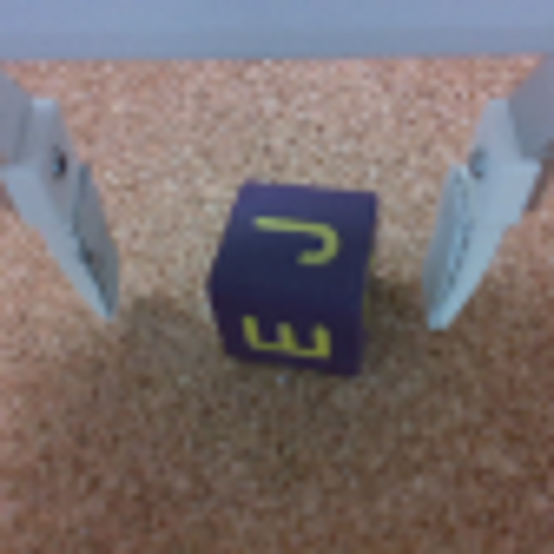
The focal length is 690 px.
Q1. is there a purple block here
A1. yes

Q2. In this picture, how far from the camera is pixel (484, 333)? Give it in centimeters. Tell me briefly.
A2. Somewhere near 17.3 cm.

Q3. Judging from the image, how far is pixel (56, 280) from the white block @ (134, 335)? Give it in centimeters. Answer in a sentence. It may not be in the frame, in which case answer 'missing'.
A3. missing

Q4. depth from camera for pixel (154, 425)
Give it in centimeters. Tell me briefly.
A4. Depth: 16.5 cm.

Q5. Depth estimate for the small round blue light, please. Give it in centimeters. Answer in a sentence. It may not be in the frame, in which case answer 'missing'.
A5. missing

